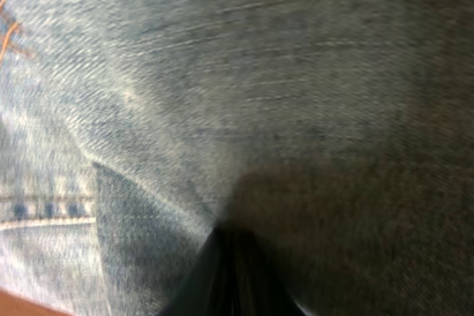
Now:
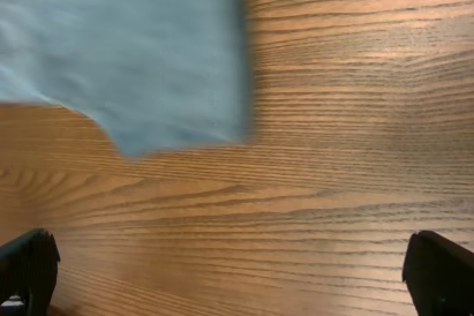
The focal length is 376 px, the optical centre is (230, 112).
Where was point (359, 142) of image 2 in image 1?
out of view
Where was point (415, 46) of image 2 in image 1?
out of view
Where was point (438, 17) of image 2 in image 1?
out of view
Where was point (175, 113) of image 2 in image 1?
out of view
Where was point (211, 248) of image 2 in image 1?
out of view
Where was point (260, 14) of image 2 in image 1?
out of view
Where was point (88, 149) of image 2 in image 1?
out of view
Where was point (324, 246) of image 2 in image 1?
out of view
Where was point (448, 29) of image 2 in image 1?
out of view
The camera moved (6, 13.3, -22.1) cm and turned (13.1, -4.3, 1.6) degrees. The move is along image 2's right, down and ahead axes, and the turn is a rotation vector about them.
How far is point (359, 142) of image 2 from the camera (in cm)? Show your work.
Same point in image 1: out of view, so can't triangulate
Depth by eye: about 25.8 cm
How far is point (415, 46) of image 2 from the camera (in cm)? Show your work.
Same point in image 1: out of view, so can't triangulate
Depth by eye: about 23.1 cm
